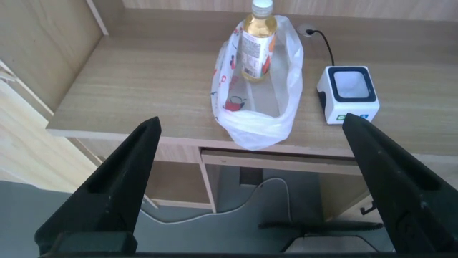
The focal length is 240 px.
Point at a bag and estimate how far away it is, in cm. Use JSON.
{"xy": [262, 121], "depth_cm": 41.5}
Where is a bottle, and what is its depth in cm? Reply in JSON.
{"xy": [260, 24], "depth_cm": 46.2}
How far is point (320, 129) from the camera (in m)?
0.501
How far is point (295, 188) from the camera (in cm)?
116.0
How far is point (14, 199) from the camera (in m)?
1.191
